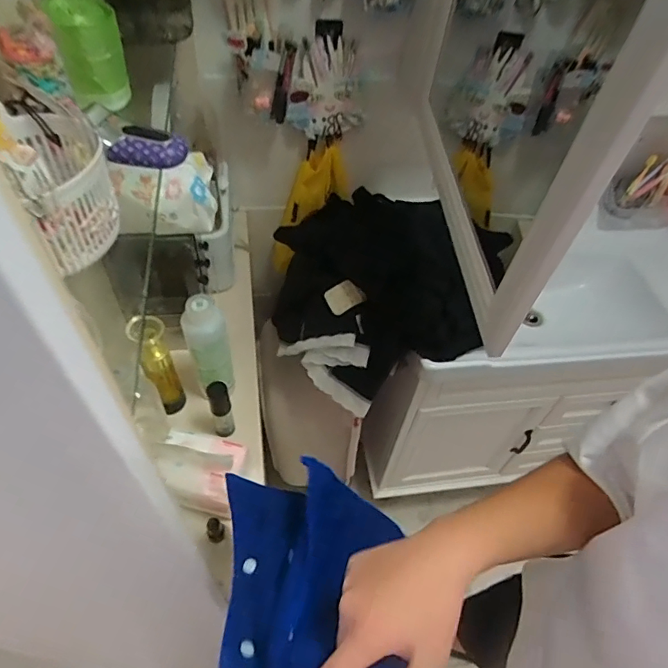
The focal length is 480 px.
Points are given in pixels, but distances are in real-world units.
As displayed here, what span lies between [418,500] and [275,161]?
998mm

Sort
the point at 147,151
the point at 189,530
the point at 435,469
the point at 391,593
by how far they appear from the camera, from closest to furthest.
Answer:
the point at 391,593, the point at 147,151, the point at 189,530, the point at 435,469

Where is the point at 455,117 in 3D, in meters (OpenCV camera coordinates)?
(0.229, -0.407, 0.907)

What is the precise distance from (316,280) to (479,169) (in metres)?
0.41

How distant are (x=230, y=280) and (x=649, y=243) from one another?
986mm

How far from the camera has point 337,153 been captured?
102.0cm

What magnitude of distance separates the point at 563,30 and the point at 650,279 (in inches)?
24.26

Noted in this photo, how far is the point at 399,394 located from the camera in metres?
1.01

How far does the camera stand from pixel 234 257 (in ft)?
3.24

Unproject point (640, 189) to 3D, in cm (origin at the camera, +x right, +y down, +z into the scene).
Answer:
(68.1, -32.1, 107.0)

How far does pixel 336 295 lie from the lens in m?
0.87

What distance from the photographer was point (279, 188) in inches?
42.29

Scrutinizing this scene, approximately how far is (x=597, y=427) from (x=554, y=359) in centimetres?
53.5

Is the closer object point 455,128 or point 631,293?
point 455,128

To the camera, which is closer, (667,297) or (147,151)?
(147,151)

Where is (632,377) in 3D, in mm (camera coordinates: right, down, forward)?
(642, 93, 1035)

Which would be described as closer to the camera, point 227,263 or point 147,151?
point 147,151

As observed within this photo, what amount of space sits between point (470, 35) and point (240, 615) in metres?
0.95

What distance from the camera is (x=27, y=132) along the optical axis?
40.4 cm

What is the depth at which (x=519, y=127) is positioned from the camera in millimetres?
963

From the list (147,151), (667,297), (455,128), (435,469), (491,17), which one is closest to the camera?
(147,151)

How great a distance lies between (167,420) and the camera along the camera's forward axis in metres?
0.76

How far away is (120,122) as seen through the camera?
1.616ft
